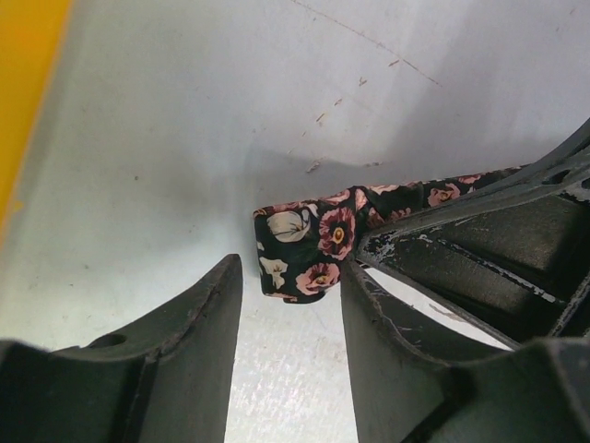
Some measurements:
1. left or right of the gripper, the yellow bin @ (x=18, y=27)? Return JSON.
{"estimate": "left"}
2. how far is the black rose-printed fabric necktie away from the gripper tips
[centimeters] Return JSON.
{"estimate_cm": 2}
